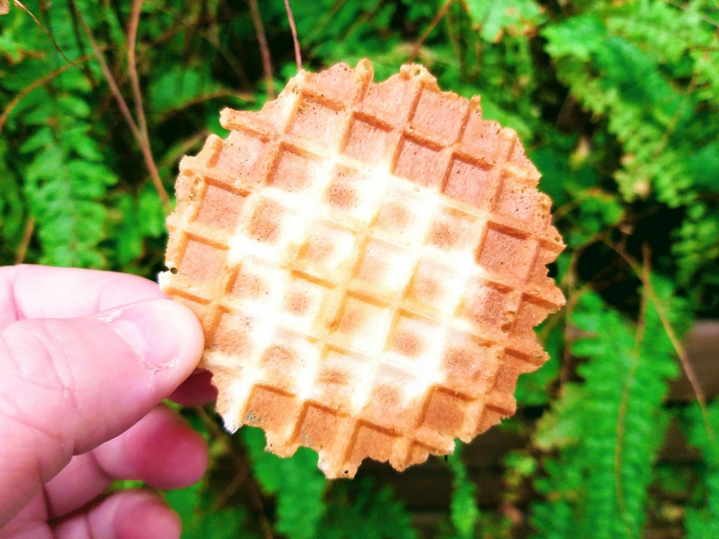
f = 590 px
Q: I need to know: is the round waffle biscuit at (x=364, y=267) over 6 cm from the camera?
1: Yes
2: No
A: 1
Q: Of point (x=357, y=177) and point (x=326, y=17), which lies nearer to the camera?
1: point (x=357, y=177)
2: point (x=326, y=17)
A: 1
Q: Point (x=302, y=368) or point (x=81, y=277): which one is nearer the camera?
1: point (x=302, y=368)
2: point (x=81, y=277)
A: 1
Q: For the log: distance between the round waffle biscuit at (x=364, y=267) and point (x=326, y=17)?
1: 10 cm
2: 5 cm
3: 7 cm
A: 3
